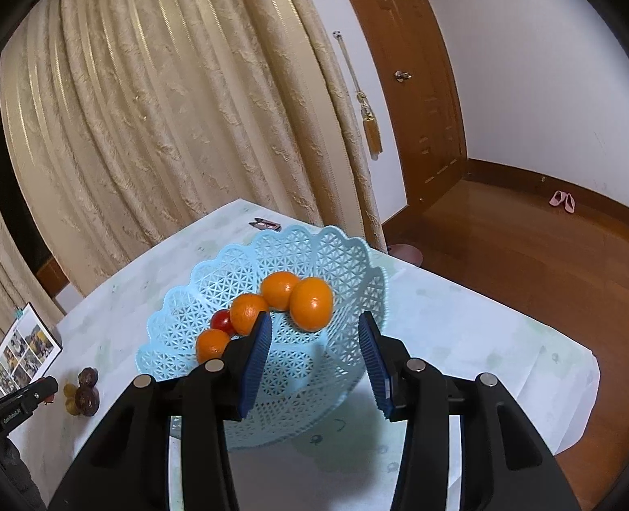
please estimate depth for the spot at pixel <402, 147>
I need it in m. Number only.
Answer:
1.33
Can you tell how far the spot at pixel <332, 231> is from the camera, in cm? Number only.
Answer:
22
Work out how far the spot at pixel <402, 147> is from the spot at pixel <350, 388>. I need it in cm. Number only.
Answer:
150
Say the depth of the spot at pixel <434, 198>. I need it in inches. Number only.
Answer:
67
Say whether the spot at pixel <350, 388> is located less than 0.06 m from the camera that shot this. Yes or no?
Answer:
no
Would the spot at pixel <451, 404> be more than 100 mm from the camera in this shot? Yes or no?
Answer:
no
